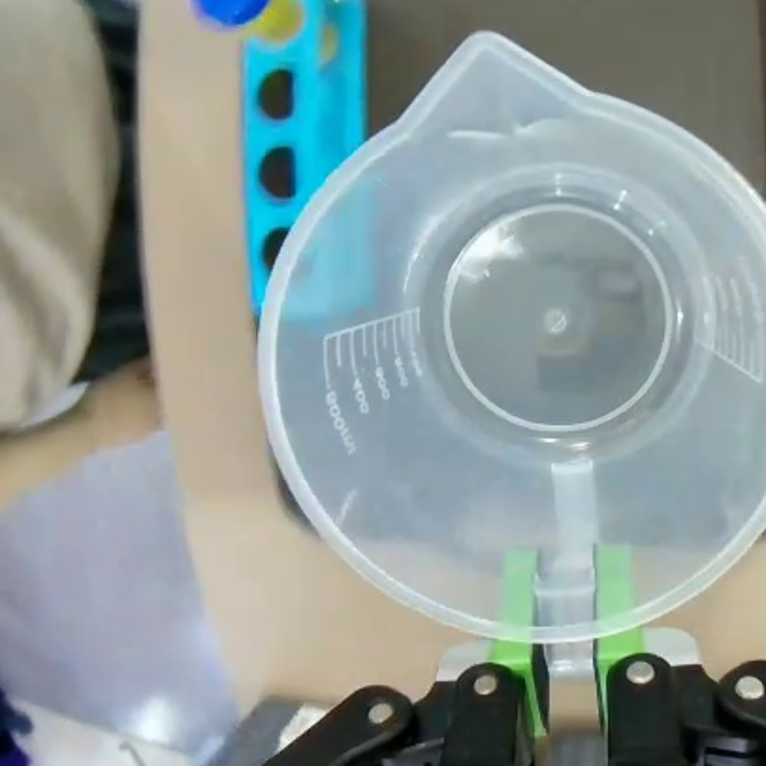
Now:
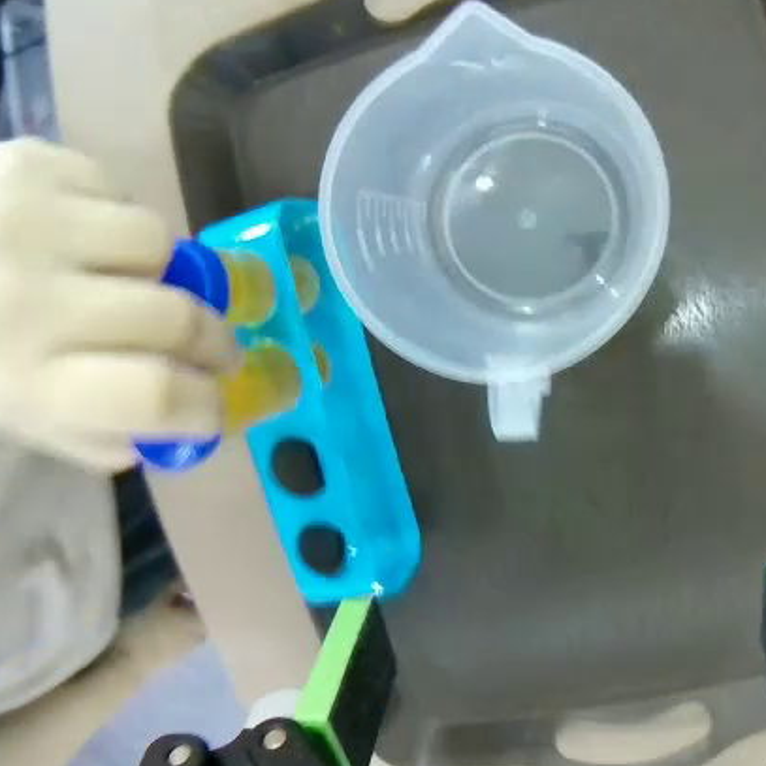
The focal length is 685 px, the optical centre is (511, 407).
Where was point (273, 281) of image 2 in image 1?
[293, 19]
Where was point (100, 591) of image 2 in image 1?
[69, 335]
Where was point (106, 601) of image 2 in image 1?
[72, 347]
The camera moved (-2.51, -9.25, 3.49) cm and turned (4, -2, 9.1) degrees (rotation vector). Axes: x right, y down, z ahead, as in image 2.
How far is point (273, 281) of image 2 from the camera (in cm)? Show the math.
Match in image 1: (293, 19)
Lens distortion: too large to triangulate
Depth by eye ≈ 24.7 cm
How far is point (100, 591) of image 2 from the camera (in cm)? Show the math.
Match in image 1: (69, 335)
Lens distortion: too large to triangulate
Depth by eye ≈ 37.7 cm
